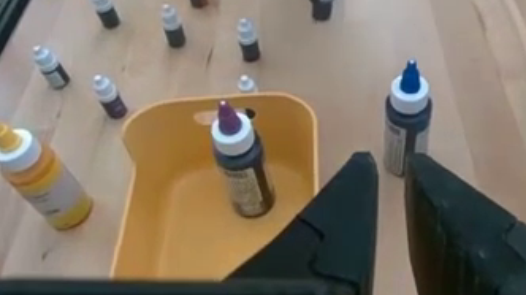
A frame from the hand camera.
Seen from the camera, does reaching the yellow-capped bottle @ (x=34, y=170) from its left put the hand between the blue-topped bottle @ (x=407, y=102) and the yellow-capped bottle @ (x=34, y=170)?
no
Which direction, left or right, is a sideways-moving arm going if it passes over the yellow-capped bottle @ (x=34, y=170) before the larger purple-tipped bottle @ (x=238, y=149)?
right
Suppose a half-photo thumbnail must include the blue-topped bottle @ (x=407, y=102). Which half, left or right, should it show?
right
